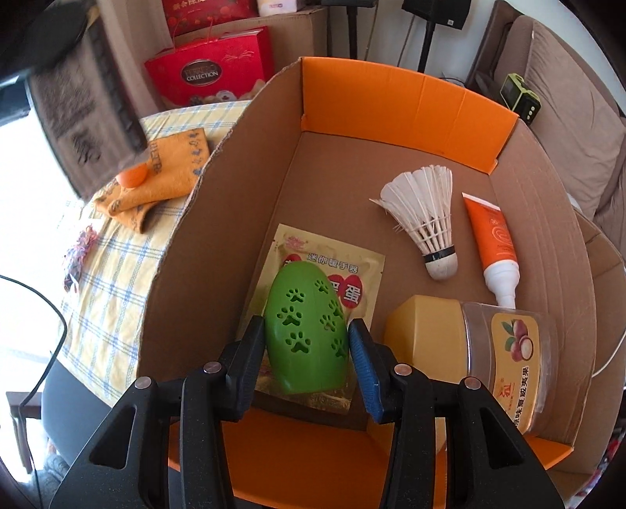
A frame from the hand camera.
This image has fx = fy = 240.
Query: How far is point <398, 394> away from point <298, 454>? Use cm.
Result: 6.4 cm
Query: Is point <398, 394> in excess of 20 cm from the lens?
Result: nope
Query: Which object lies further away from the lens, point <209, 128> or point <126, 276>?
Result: point <209, 128>
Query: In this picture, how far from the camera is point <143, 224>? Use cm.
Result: 21.1 cm
